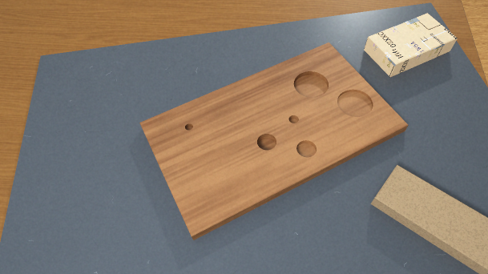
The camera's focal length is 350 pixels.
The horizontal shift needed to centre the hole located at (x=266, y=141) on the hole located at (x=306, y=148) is 33 mm.
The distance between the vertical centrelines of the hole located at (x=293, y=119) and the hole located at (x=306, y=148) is 31 mm.
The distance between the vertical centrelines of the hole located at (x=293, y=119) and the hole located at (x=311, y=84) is 44 mm.
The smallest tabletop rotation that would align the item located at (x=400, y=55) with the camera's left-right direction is 26 degrees.
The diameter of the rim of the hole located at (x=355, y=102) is 31 mm.
